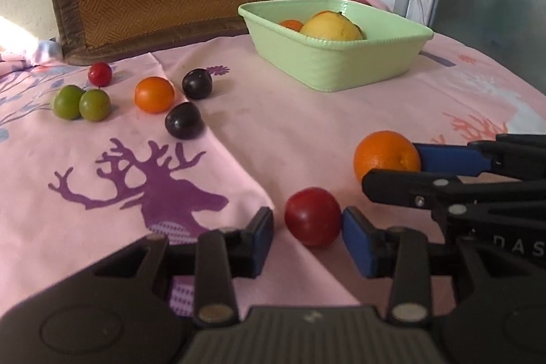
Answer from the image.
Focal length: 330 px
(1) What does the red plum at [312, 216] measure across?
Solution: approx. 0.026 m
